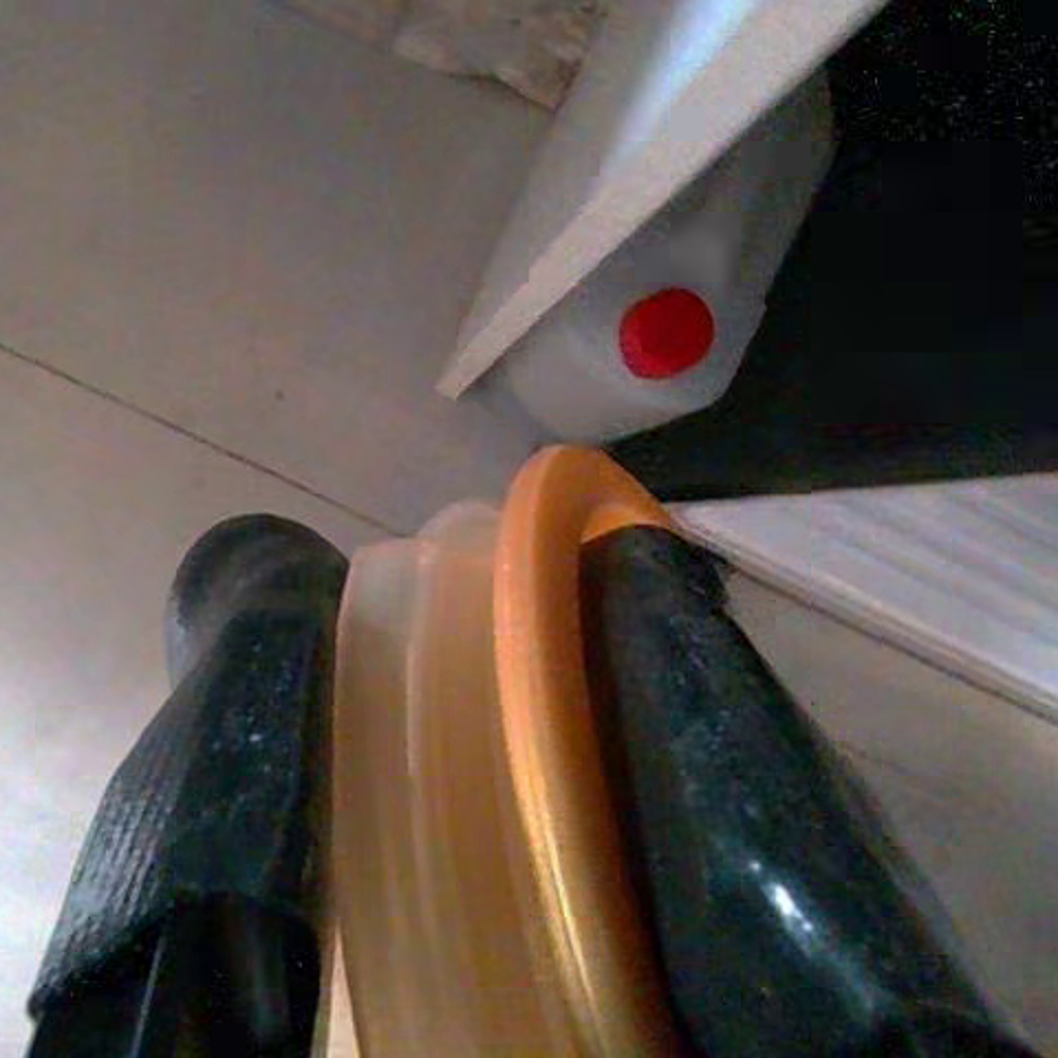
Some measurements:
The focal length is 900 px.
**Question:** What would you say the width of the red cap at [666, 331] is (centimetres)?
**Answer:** 4.7 cm

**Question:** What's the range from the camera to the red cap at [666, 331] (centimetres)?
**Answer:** 44.3 cm

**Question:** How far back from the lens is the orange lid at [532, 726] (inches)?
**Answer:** 2.7 in

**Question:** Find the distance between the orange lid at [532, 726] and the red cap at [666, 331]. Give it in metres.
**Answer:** 0.409 m

